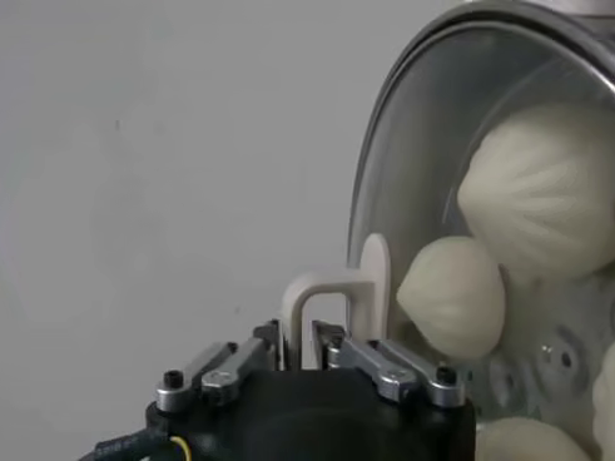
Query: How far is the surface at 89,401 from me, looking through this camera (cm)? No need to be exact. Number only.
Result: 49
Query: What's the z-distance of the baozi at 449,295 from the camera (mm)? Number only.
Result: 242
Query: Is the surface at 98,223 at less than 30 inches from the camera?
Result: yes
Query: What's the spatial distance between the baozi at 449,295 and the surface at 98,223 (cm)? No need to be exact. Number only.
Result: 40
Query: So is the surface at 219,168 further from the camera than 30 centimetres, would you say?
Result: yes
